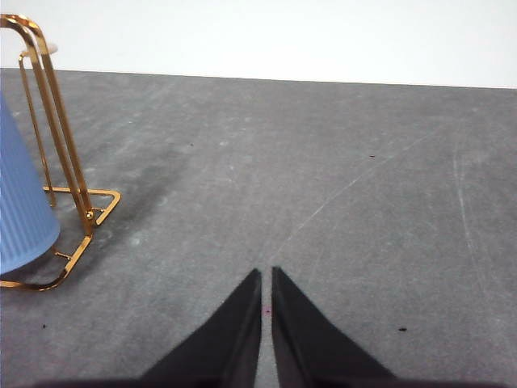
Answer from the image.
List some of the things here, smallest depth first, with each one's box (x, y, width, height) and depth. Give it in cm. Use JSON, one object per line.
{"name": "blue ribbed container", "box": [0, 95, 60, 179], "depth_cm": 24.6}
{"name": "gold metal stand", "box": [0, 14, 121, 277], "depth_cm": 31.2}

